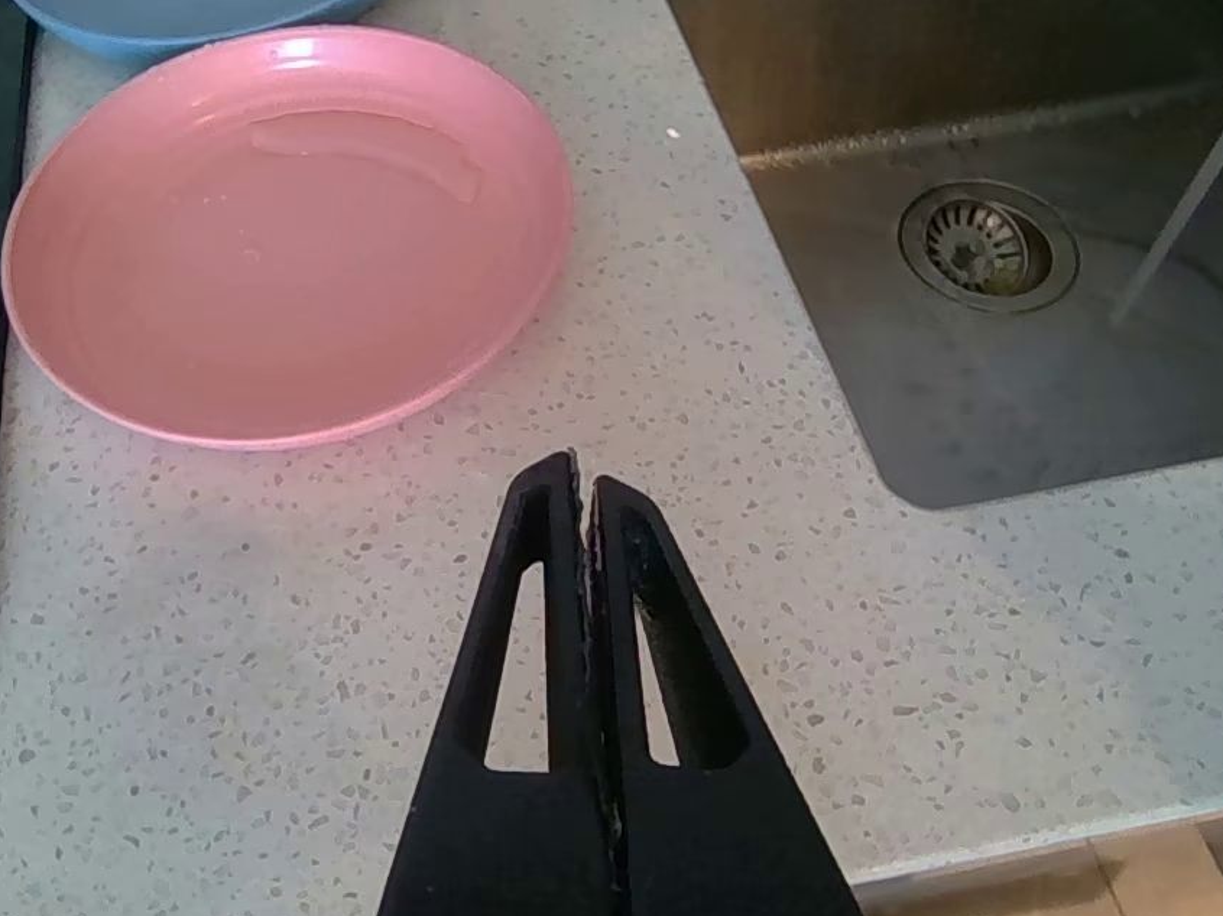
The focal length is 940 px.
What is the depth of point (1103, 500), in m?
0.286
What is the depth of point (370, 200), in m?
0.364
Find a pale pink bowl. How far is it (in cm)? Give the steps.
Position in the image: (291, 224)
Opposite edges: (4, 282), (570, 195)
Span in pixels = √((570 − 4)² + (282 − 195)²) = 573 px
Real span ≈ 19.8 cm
Depth = focal length × real span ÷ span in pixels = 940 × 19.8 ÷ 573 = 32.5 cm
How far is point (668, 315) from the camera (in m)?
0.324
